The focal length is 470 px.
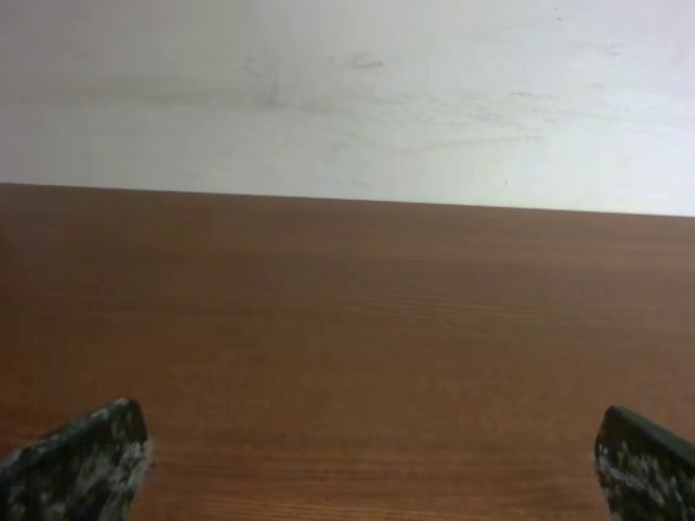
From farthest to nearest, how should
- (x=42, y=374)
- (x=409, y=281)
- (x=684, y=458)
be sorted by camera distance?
(x=409, y=281)
(x=42, y=374)
(x=684, y=458)

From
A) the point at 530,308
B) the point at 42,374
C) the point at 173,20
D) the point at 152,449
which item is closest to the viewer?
the point at 152,449

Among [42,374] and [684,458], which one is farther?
[42,374]

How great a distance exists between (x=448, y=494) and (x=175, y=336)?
0.789 ft

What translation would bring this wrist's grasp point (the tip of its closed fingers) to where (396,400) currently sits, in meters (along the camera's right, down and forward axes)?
(0.028, 0.063, 0.228)

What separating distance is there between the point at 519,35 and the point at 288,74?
26.7 centimetres

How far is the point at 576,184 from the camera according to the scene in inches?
23.13

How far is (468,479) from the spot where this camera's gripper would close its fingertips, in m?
0.209

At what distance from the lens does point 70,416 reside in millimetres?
316

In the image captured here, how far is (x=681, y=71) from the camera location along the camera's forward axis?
1.667 feet

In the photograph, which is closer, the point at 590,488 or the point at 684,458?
the point at 684,458

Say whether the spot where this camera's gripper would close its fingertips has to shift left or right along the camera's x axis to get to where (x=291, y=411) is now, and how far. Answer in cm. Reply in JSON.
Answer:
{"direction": "left", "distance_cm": 4.3}

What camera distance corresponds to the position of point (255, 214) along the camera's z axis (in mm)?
582

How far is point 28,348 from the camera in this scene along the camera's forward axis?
0.374 meters

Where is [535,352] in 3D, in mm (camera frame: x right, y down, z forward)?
(149, 73, 362)

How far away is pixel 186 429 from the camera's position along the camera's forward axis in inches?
12.02

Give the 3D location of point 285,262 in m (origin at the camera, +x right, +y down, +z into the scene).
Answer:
(-0.062, 0.002, 0.485)

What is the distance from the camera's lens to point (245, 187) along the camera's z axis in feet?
2.102

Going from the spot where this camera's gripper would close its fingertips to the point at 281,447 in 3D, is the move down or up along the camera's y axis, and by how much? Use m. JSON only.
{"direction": "down", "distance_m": 0.081}

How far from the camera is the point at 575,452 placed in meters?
0.283

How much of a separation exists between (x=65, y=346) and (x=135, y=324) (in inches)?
1.97

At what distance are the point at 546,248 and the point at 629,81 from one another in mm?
221

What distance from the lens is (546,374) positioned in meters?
0.341

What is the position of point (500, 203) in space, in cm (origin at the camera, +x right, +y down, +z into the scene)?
(20.3, -7.6, 61.2)

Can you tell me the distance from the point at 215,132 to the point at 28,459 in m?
0.583

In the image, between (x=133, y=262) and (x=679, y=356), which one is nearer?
(x=679, y=356)

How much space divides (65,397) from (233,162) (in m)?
0.372
